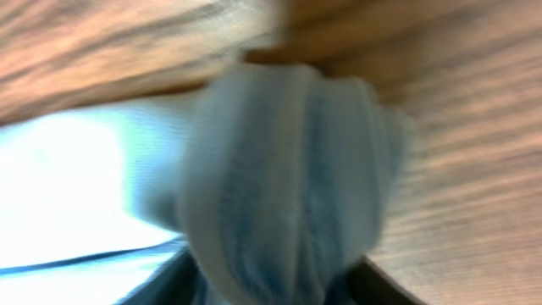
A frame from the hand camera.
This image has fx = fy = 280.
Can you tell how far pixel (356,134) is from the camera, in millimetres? 67 mm.
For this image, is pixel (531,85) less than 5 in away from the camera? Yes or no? Yes.
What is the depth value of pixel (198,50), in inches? 2.5 in.
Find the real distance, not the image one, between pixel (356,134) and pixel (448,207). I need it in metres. 0.042 m.
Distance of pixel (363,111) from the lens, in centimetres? 6.5 cm.
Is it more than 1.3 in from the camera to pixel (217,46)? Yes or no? Yes.
